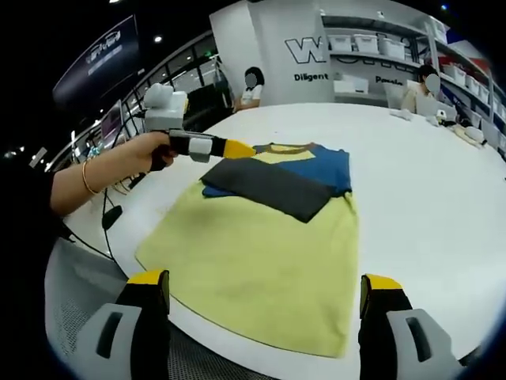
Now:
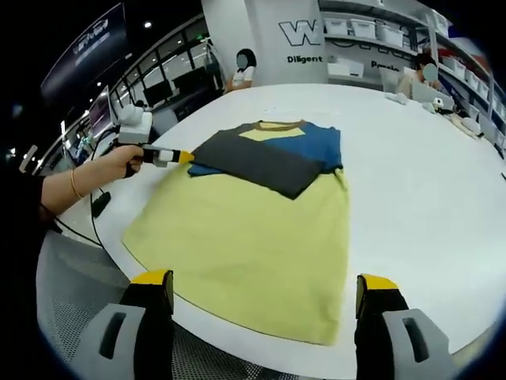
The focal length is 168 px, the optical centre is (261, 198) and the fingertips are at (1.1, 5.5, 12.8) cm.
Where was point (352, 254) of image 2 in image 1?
[360, 273]
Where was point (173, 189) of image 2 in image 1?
[187, 208]
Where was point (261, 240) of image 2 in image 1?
[274, 261]
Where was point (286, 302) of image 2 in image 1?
[297, 318]
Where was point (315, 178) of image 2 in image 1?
[326, 202]
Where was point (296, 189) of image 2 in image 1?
[309, 213]
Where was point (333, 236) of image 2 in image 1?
[343, 257]
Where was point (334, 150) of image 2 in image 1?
[344, 174]
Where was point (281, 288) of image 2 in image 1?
[292, 305]
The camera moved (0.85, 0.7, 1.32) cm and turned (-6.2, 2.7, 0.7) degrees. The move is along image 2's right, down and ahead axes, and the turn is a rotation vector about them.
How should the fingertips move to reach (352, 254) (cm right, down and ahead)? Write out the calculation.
Match in image 1: (360, 273)
Lens distortion: too large to triangulate
Depth by eye ≈ 15.9 cm
Right of the camera ≈ 10.0 cm
Down from the camera ≈ 6.2 cm
From the fingertips = (right, down, depth) - fingertips = (10.0, 6.2, 15.9) - (1.1, 5.5, 12.8) = (8.9, 0.7, 3.1) cm
Between the fingers? no
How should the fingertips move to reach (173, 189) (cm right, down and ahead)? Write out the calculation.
Match in image 1: (187, 208)
Lens distortion: small
Corrected for the turn = (187, 208) rotated by (6.2, -2.7, -0.7) degrees = (177, 191)
Disparity in x = 177 - 173 = 4 px, too small to triangulate
Depth by eye ≈ 30.5 cm
Right of the camera ≈ -17.9 cm
Down from the camera ≈ -1.8 cm
From the fingertips = (right, down, depth) - fingertips = (-17.9, -1.8, 30.5) - (1.1, 5.5, 12.8) = (-19.0, -7.3, 17.7) cm
Between the fingers? no
